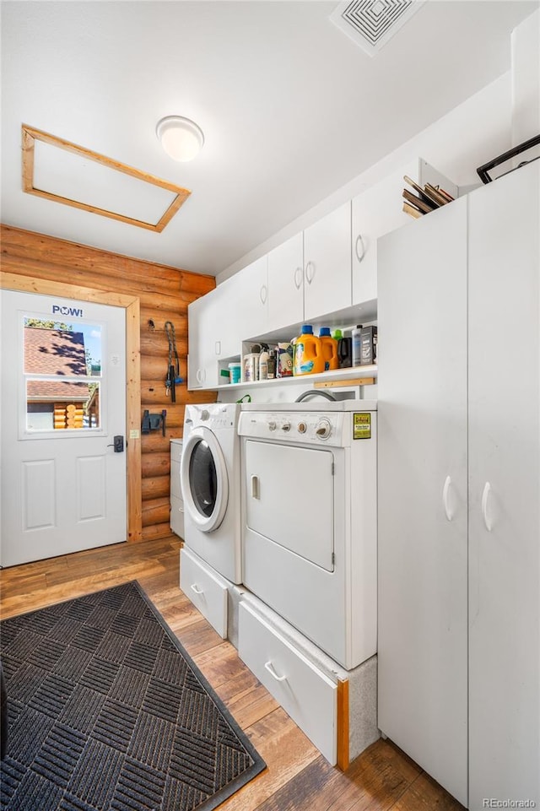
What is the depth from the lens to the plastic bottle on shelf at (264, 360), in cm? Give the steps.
Opposite edges: (265, 344), (262, 380)
Real size across the view ≈ 25.0 cm
Size in the image = √((265 − 262)² + (380 − 344)²) = 36 px
Focal length ≈ 340 px
Distance = focal length × real size ÷ size in the image = 340 × 25.0 ÷ 36 = 236.1 cm
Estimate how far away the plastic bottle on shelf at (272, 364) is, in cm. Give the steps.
Opposite edges: (272, 349), (272, 379)
Real size across the view ≈ 20.7 cm
Size in the image = 379 − 349 = 30 px
Distance = focal length × real size ÷ size in the image = 340 × 20.7 ÷ 30 = 234.6 cm
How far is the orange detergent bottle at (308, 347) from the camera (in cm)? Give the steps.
Opposite edges: (308, 324), (308, 375)
Real size across the view ≈ 29.8 cm
Size in the image = 375 − 324 = 51 px
Distance = focal length × real size ÷ size in the image = 340 × 29.8 ÷ 51 = 198.7 cm
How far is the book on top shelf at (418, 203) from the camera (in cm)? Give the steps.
Opposite edges: (403, 190), (438, 207)
Real size across the view ≈ 13.1 cm
Size in the image = √((438 − 403)² + (207 − 190)²) = 39 px
Distance = focal length × real size ÷ size in the image = 340 × 13.1 ÷ 39 = 114.2 cm
